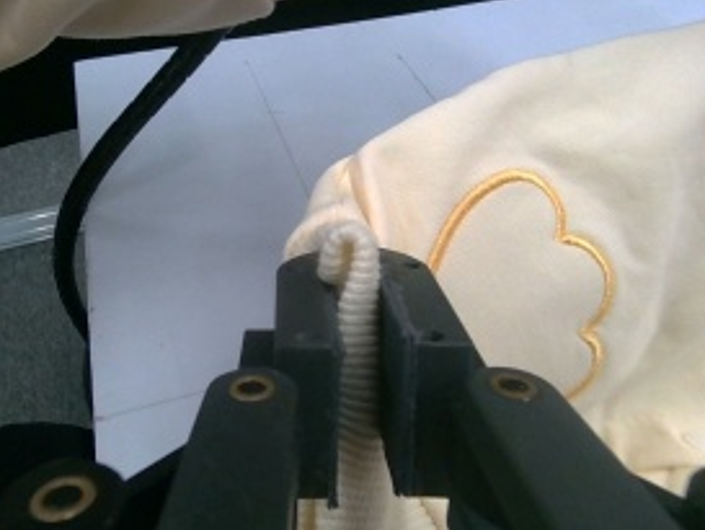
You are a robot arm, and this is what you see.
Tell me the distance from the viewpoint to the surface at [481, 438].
About 2.7 in.
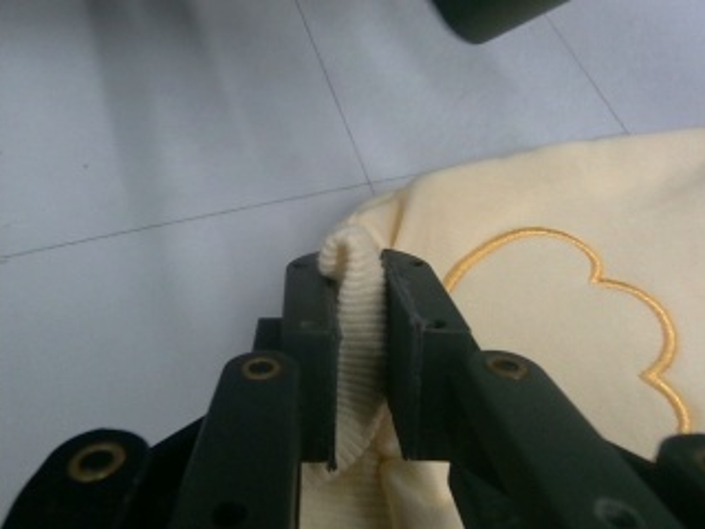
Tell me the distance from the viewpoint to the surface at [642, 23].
About 7.8 in.
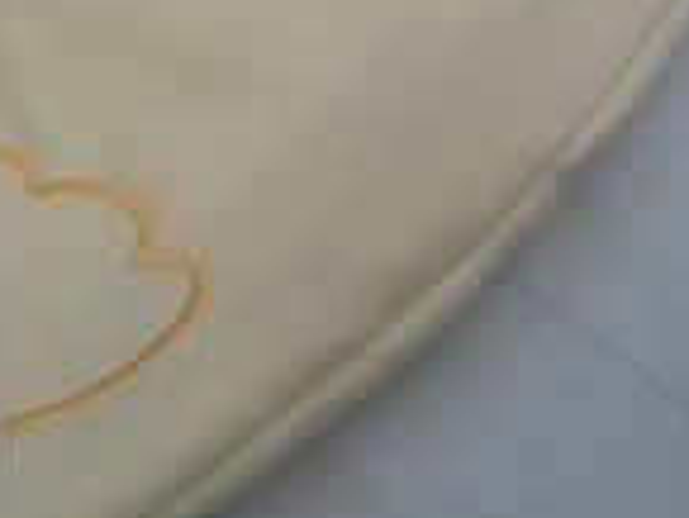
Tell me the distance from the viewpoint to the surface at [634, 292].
About 7.2 in.
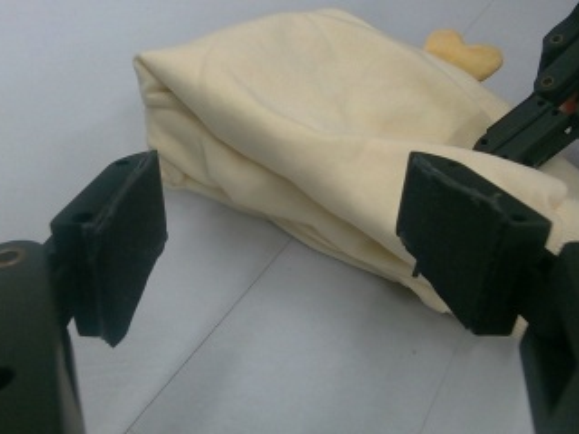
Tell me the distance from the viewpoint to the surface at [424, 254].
About 4.1 in.
